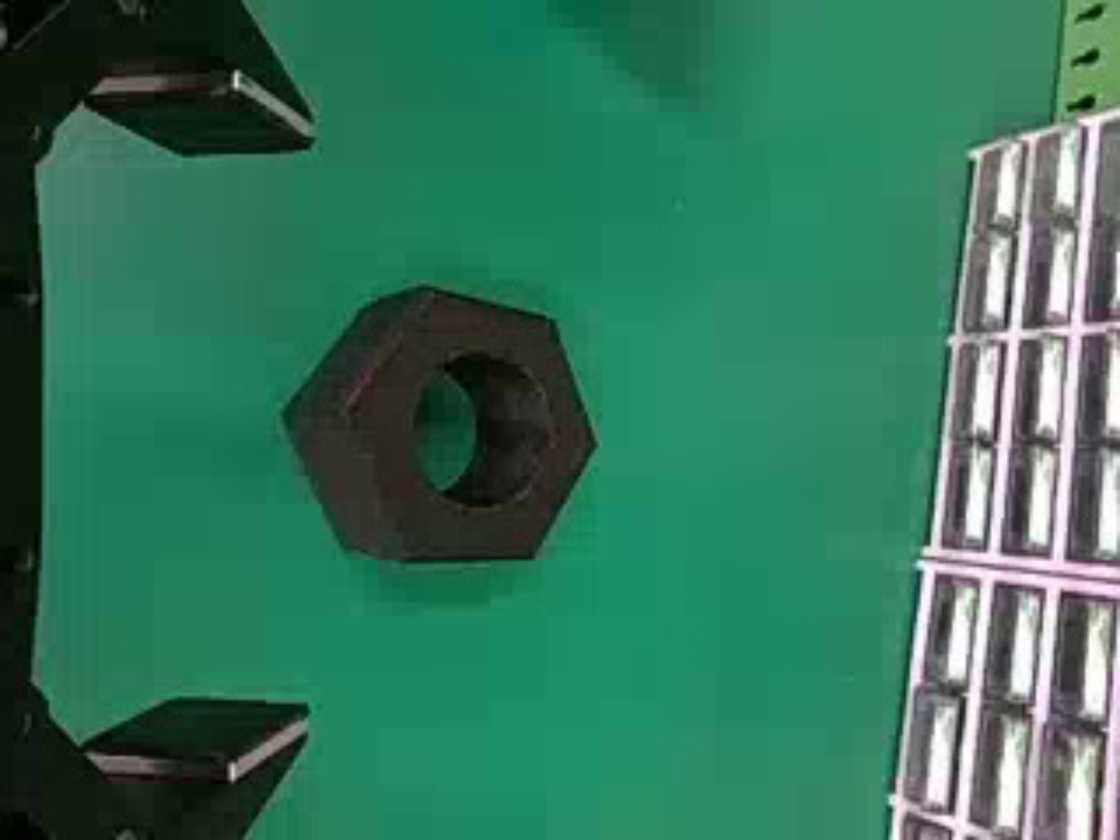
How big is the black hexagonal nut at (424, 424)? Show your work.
Actual span: about 9.7 cm
Opposite edges: (289, 429), (586, 419)
Span in the image = sqrt((586 - 289)^2 + (429 - 419)^2) = 297 px
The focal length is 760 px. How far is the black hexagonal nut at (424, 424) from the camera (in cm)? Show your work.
Depth = focal length * actual span / span in the image = 760 * 9.7 / 297 = 24.8 cm
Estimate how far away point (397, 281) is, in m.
0.276
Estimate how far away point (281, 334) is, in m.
0.248
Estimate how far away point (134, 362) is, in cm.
21.9
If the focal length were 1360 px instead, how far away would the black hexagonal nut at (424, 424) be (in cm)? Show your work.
Depth = focal length * actual span / span in the image = 1360 * 9.7 / 297 = 44.4 cm
